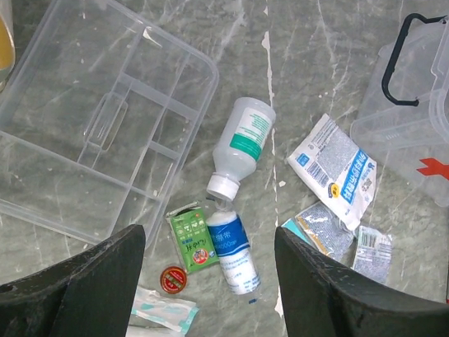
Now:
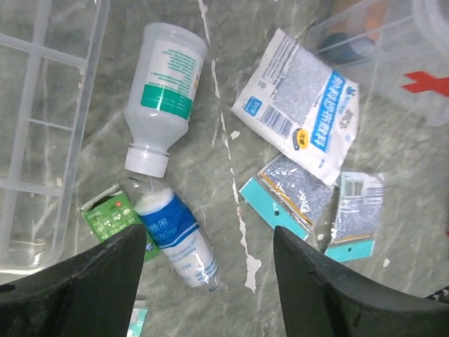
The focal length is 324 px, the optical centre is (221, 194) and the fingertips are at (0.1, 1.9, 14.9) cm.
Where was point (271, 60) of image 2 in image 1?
[318, 132]
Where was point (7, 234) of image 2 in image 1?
[113, 224]
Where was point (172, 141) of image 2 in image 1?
[244, 175]
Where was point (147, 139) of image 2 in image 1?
[228, 170]
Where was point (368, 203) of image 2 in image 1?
[379, 256]
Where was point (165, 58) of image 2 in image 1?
[250, 119]
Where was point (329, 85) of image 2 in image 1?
[356, 158]
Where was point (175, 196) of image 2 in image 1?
[237, 217]
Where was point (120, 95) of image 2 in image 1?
[208, 141]
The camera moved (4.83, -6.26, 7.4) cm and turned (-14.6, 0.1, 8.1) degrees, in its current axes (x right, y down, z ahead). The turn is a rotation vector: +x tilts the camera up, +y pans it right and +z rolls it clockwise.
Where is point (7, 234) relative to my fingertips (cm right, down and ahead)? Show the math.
Same point in image 1: (113, 224)
Lens distortion: small
With the camera's turn undone = (113, 224) rotated by (14.6, -0.1, -8.1) degrees = (112, 156)
Shift in x = 112 - 7 = 105 px
Pixels from centre = 112 - 221 = -109 px
Depth = (focal length * move right - pixels from centre * move ahead) / shift = (324 * 4.83 - (-109) * 7.4) / 105 = (1564.92 - (-806.6)) / 105 = 2371.52 / 105 = 22.6 cm
Right of the camera: about -15.1 cm
Down from the camera: about 2.8 cm
From the fingertips = (right, down, depth) - fingertips = (-15.1, 2.8, 22.6) - (0.1, 1.9, 14.9) = (-15.2, 0.9, 7.7) cm
Between the fingers? no
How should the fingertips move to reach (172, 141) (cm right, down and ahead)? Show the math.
Same point in image 1: (244, 175)
Lens distortion: small
With the camera's turn undone = (244, 175) rotated by (14.6, -0.1, -8.1) degrees = (235, 86)
Shift in x = 235 - 172 = 63 px
Pixels from centre = 235 - 221 = 14 px
Depth = (focal length * move right - pixels from centre * move ahead) / shift = (324 * 4.83 - 14 * 7.4) / 63 = (1564.92 - 103.6) / 63 = 1461.32 / 63 = 23.2 cm
Right of the camera = (x - centre x) * depth / focal length = (172 - 221) * 23.2 / 324 = -3.5 cm
Down from the camera = (y - centre y) * depth / focal length = (141 - 194) * 23.2 / 324 = -3.8 cm
From the fingertips = (right, down, depth) - fingertips = (-3.5, -3.8, 23.2) - (0.1, 1.9, 14.9) = (-3.6, -5.7, 8.3) cm
Between the fingers? no
